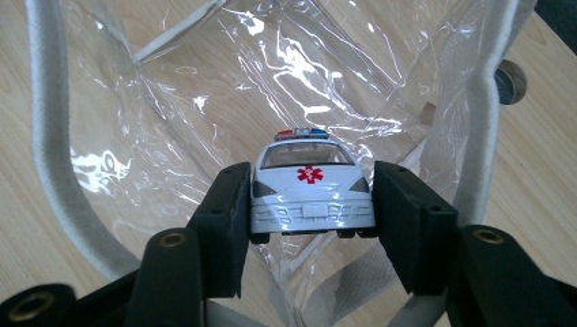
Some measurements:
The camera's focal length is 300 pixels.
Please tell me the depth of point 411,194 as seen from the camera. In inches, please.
3.1 in

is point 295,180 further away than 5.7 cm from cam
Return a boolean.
true

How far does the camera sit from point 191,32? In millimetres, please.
282 mm

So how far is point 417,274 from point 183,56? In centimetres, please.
27.7 cm

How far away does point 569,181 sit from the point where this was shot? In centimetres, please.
29.1 cm

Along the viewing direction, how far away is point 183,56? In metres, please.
0.280 m

